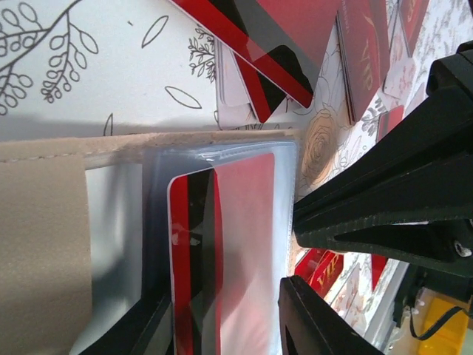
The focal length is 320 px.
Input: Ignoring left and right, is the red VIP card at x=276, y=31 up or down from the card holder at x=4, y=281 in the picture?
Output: up
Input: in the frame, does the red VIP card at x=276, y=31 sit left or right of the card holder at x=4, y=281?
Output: right
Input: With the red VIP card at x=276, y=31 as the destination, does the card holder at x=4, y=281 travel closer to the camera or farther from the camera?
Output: farther
